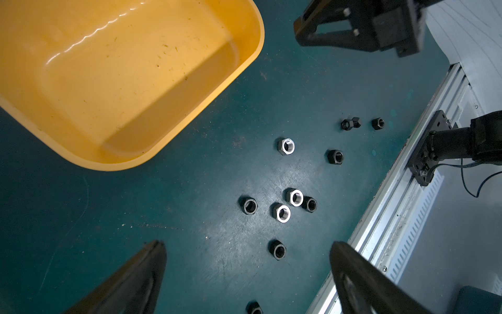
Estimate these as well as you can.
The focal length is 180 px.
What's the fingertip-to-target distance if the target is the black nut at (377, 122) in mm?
About 385 mm.
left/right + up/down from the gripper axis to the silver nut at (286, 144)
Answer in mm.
Right by 63 mm / down by 32 mm.
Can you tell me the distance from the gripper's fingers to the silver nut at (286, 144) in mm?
About 211 mm.
